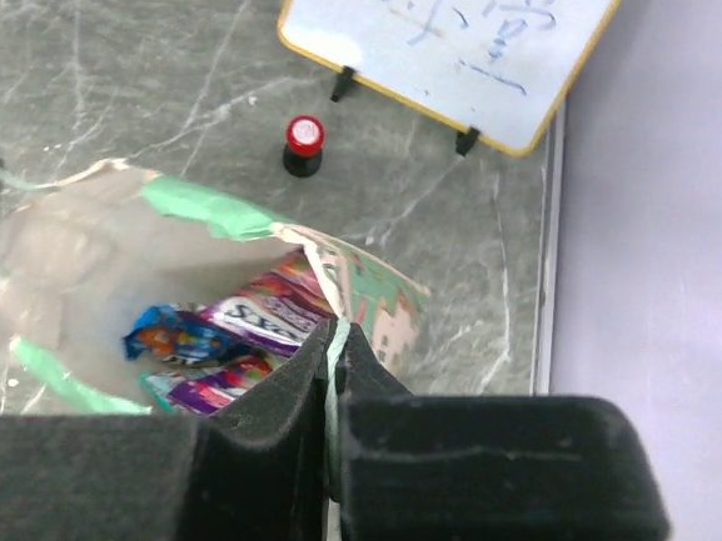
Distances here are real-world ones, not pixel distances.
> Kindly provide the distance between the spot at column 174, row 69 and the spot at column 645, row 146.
The distance separating the spot at column 174, row 69 and the spot at column 645, row 146 is roughly 0.487 m.
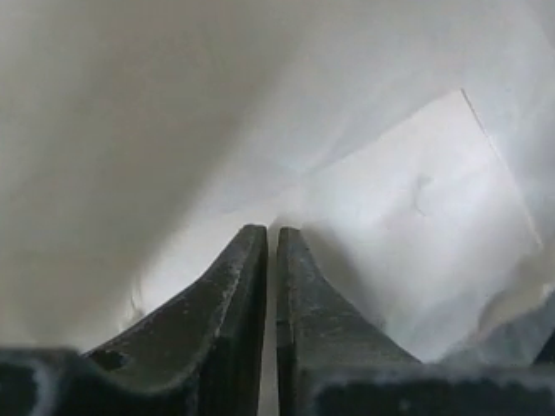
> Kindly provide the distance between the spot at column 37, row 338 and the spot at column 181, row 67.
The distance separating the spot at column 37, row 338 and the spot at column 181, row 67 is roughly 0.092 m.
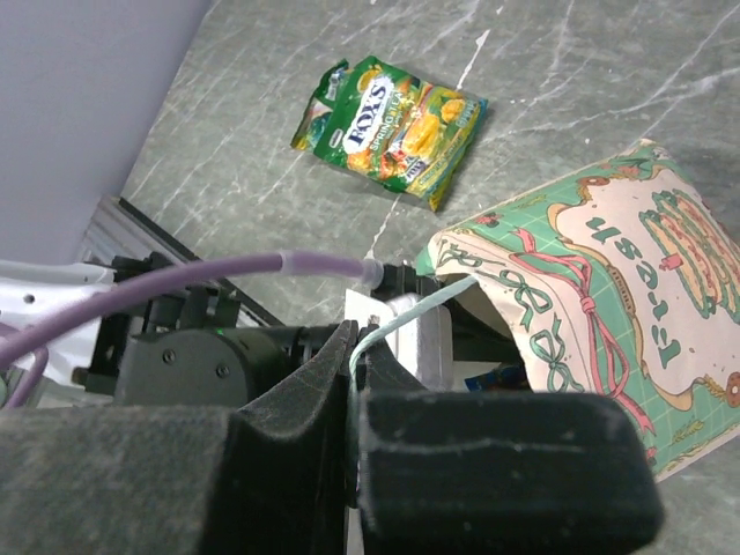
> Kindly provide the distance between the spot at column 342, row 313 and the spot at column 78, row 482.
The distance separating the spot at column 342, row 313 and the spot at column 78, row 482 is roughly 0.526 m.
